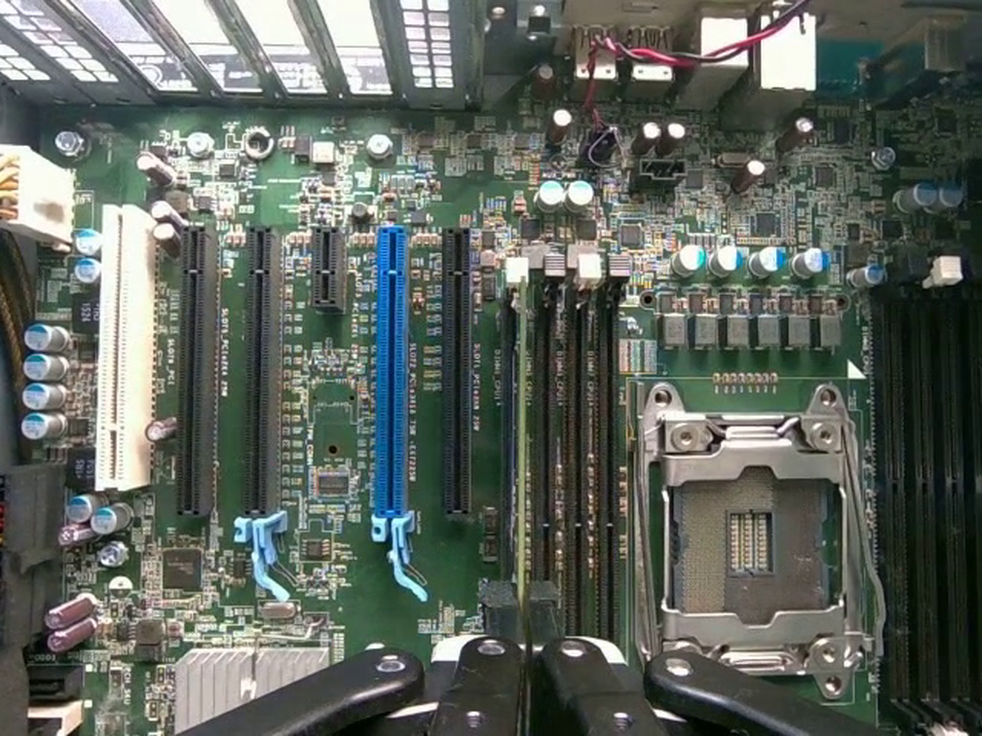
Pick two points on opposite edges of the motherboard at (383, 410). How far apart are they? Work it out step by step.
Physical size ≈ 27.5 cm
Edges: (34, 413), (872, 406)
Apparent size = √((872 - 34)² + (413 - 406)²) = 838 px
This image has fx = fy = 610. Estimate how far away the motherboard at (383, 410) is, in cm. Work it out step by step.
Distance = focal length · physical size / apparent size = 610 · 27.5 / 838 = 20.0 cm
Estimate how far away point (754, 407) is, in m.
0.203
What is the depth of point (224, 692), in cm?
18.4
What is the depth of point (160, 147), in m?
0.198
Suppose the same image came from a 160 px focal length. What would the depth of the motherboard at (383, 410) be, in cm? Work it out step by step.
Distance = focal length · physical size / apparent size = 160 · 27.5 / 838 = 5.3 cm
